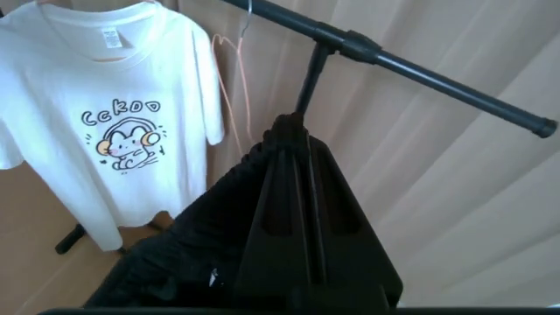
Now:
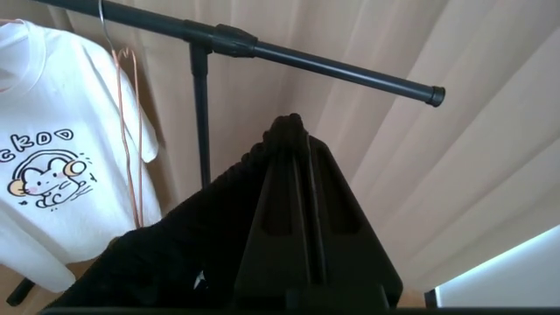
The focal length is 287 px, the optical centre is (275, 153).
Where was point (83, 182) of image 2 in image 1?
[152, 153]
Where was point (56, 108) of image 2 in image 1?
[154, 81]
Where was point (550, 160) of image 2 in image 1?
out of view
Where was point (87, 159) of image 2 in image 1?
[164, 132]
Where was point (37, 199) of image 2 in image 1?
[114, 161]
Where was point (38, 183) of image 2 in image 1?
[120, 146]
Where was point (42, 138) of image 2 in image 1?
[135, 106]
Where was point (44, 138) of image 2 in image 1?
[136, 106]
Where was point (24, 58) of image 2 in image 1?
[144, 33]
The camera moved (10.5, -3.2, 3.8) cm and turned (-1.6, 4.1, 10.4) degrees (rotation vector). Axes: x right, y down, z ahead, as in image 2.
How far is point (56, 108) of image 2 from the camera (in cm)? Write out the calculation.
Match in image 1: (154, 81)
Lens distortion: small
With the camera's turn undone = (154, 81) rotated by (1.6, -4.1, -10.4) degrees = (116, 96)
Shift in x = 116 - 56 = 60 px
Pixels from centre = 116 - 275 = -159 px
Depth = (focal length * move right - pixels from centre * move ahead) / shift = (287 * 10.5 - (-159) * 3.8) / 60 = (3013.5 - (-604.2)) / 60 = 3617.7 / 60 = 60.3 cm
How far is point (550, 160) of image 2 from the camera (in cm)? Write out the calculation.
Match in image 1: out of view, so can't triangulate
Depth ~ 68.6 cm
